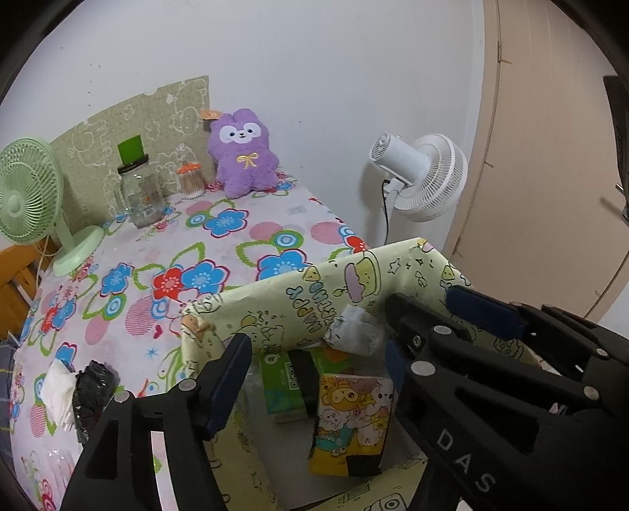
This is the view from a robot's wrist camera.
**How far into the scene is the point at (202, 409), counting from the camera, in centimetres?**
6.4 centimetres

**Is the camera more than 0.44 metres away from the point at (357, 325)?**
no

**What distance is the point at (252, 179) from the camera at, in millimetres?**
460 millimetres

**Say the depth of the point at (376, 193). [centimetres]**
84.0 centimetres

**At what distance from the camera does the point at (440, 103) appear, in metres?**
0.662 metres

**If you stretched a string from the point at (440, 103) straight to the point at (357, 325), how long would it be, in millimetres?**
947 millimetres

